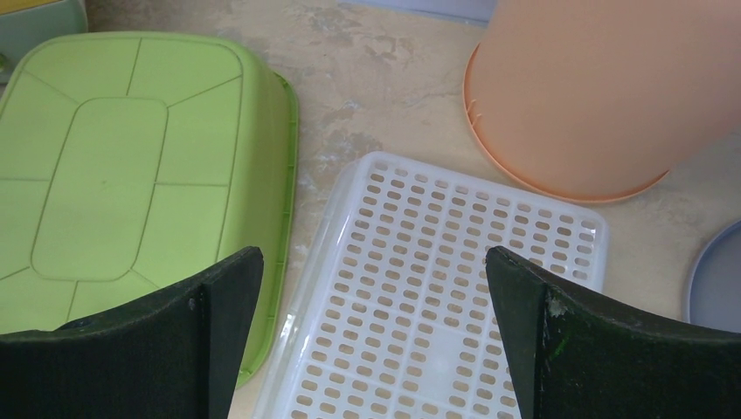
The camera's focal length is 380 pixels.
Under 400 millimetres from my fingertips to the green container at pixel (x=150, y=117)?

Yep

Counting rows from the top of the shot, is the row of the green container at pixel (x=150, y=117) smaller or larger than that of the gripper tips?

Smaller

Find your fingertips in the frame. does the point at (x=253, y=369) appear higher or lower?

Lower

